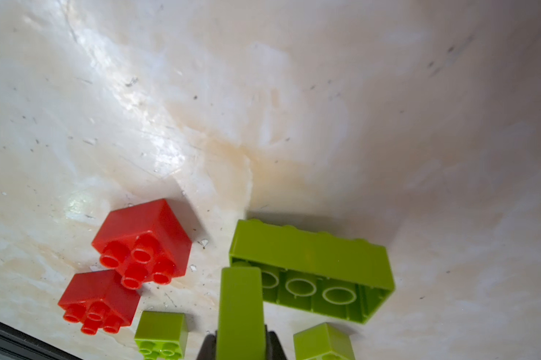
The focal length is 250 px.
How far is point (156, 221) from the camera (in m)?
0.10
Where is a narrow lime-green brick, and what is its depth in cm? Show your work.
Location: (239, 300)
Opposite edges: (217, 337), (265, 337)
Size in pixels = 265 - 217 = 48 px
Real size: about 1.5 cm
Depth = focal length * real size / size in pixels = 250 * 1.5 / 48 = 7.8 cm
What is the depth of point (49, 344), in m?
0.25
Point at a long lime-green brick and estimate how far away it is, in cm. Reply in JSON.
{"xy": [312, 254], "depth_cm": 10.2}
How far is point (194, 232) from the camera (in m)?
0.13
